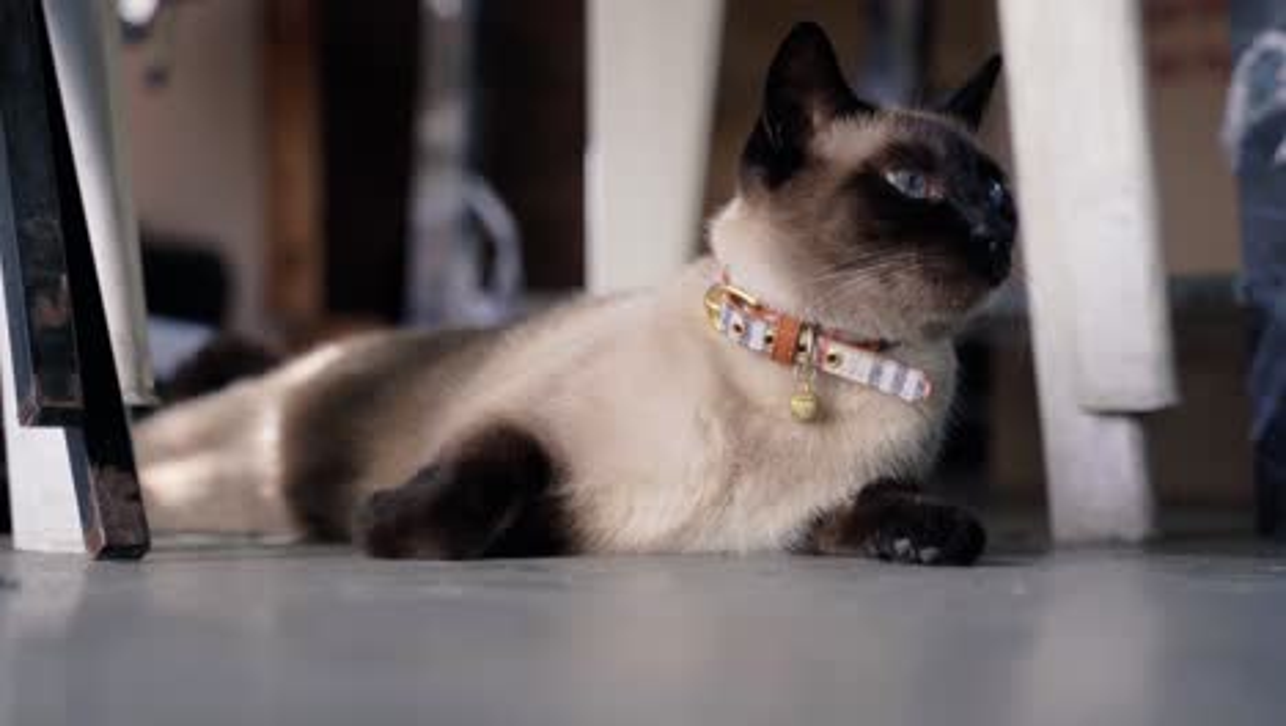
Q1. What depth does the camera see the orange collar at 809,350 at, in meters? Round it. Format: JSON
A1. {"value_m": 1.04}

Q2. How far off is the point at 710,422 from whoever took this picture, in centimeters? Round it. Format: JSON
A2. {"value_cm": 104}

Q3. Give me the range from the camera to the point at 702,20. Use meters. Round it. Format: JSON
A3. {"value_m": 1.27}

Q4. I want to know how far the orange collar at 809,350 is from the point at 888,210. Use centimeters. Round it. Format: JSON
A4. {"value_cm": 6}

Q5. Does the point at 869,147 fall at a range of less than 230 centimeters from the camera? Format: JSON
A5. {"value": true}

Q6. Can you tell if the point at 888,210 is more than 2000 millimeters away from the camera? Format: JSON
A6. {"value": false}

